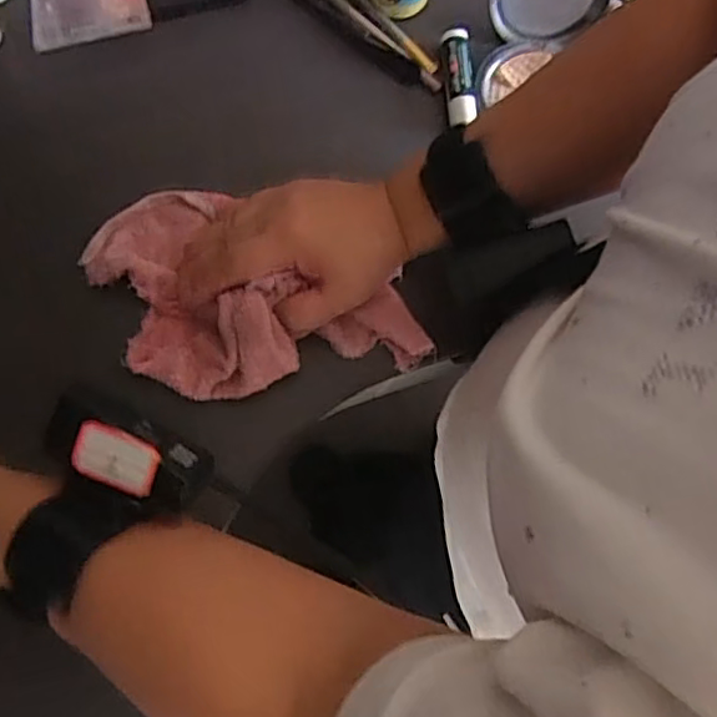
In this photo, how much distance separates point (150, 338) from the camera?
0.415m

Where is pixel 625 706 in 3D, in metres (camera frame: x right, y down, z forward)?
(0.055, 0.075, 0.162)

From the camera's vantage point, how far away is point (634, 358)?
22.5 centimetres

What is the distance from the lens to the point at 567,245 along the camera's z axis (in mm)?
397

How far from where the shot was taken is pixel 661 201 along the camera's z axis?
25.1 centimetres

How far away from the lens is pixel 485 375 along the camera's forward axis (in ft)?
1.280

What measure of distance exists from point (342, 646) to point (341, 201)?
0.819 ft

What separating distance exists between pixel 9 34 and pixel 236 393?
0.290 m

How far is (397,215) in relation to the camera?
0.412m

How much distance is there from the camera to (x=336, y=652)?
0.248 meters

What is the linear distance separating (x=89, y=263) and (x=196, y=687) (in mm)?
274

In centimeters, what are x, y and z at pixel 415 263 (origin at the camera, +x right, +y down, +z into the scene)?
(2.9, -5.7, 44.0)

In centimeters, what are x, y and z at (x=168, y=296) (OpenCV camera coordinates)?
(-12.0, -3.8, 42.5)

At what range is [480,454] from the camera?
1.209 ft

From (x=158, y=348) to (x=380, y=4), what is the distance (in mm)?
279

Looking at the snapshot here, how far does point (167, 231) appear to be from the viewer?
0.446 meters

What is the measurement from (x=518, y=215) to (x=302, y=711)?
0.922ft
